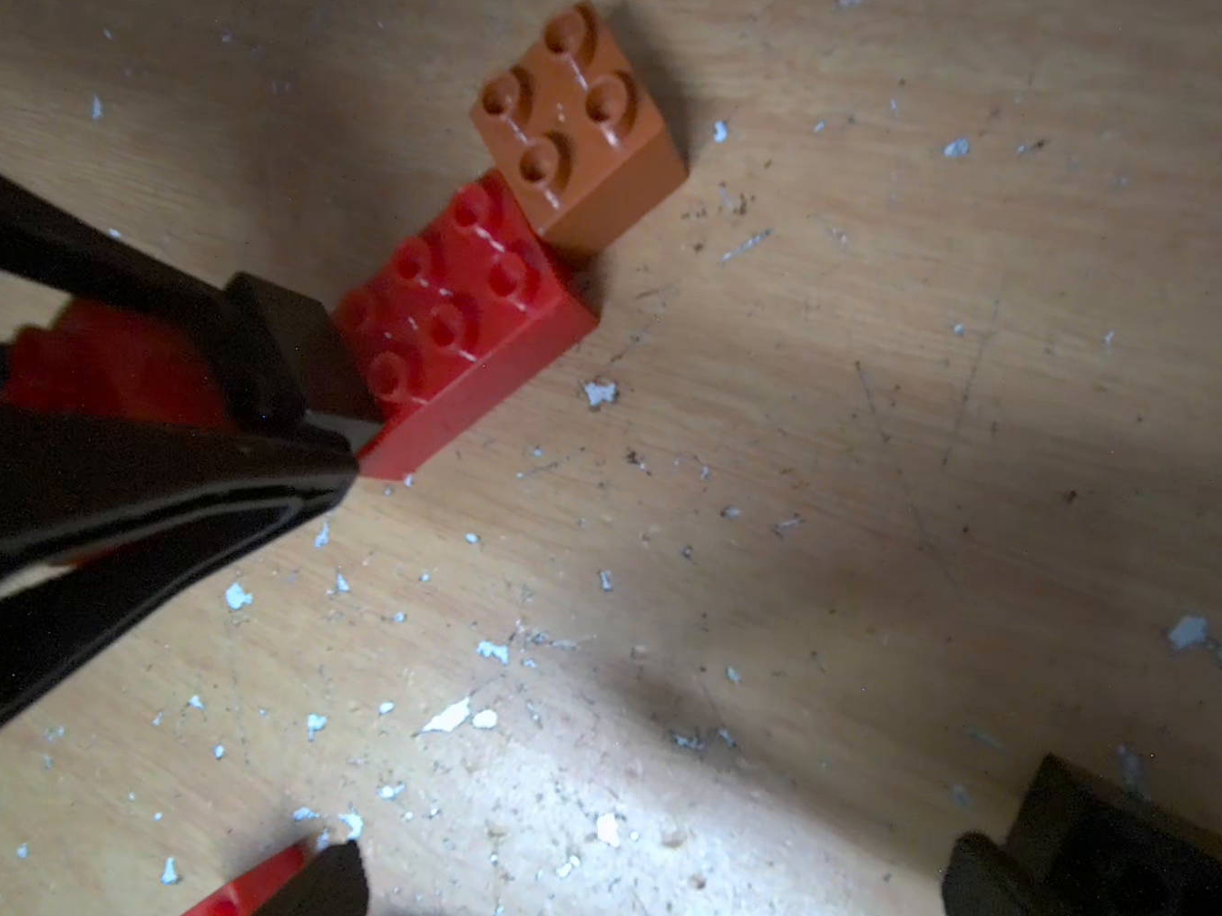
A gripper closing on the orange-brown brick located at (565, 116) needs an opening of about 3.1 centimetres.
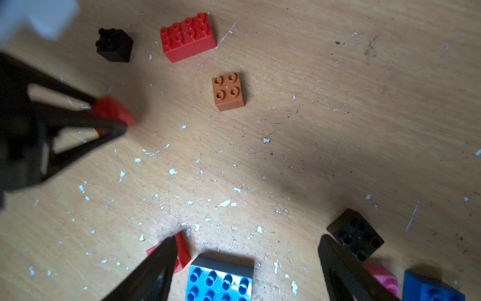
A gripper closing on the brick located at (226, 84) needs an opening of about 3.1 centimetres.
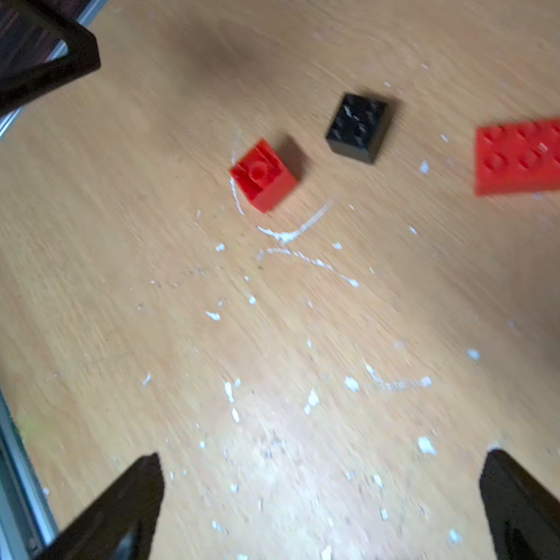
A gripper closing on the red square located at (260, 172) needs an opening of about 3.7 centimetres.
